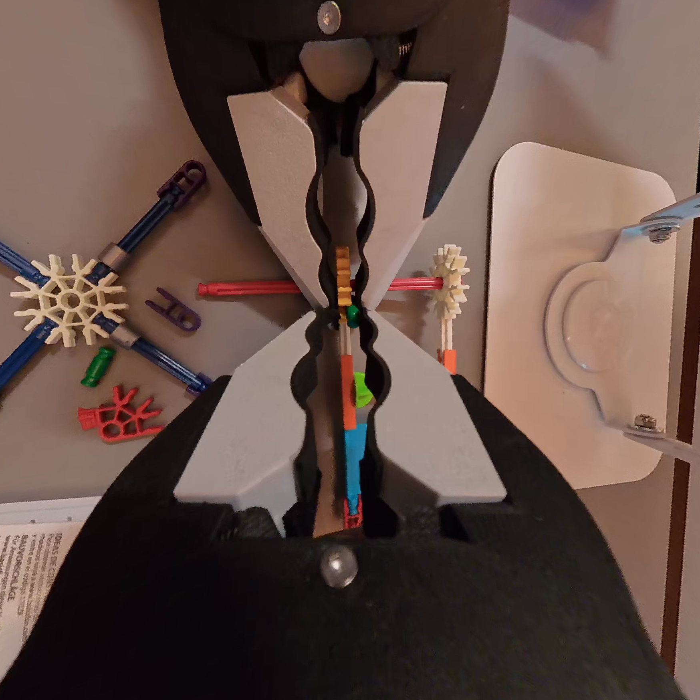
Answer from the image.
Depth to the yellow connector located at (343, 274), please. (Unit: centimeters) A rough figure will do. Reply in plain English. Seen from the camera, the yellow connector located at (343, 274) lies at a depth of 15 centimeters.
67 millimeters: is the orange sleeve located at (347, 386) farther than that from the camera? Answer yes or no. Yes
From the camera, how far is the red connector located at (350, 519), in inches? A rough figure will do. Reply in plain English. From where the picture was taken, the red connector located at (350, 519) is about 7 inches away.
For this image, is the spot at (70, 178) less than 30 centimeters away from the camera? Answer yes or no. Yes
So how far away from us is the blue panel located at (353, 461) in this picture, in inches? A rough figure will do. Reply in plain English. From the viewpoint of this photo, the blue panel located at (353, 461) is 7 inches away.
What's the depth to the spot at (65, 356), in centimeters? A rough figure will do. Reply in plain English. From the lens, the spot at (65, 356) is about 14 centimeters away.
